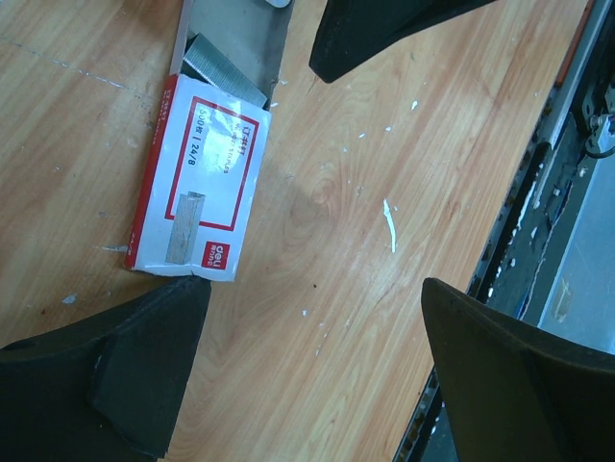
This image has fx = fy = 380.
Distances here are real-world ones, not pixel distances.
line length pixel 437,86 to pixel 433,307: 6.1 in
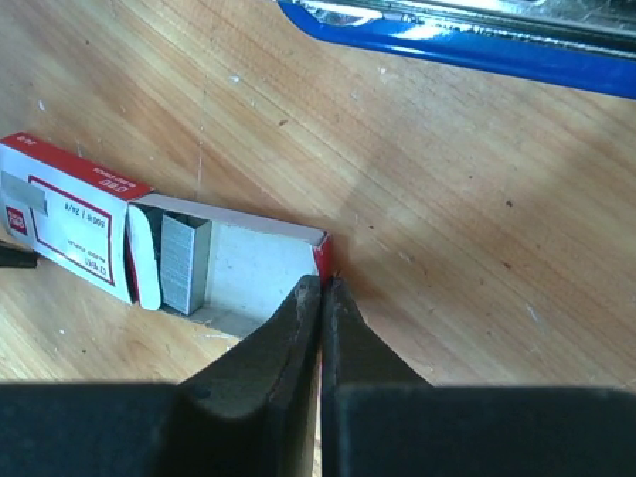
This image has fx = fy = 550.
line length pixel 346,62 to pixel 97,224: 4.0 in
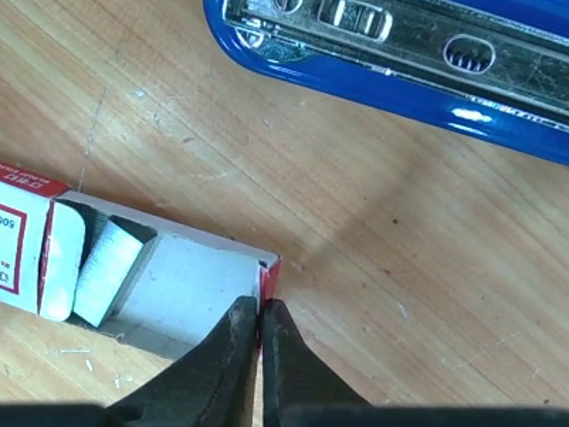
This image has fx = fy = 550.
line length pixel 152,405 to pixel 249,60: 3.4 in
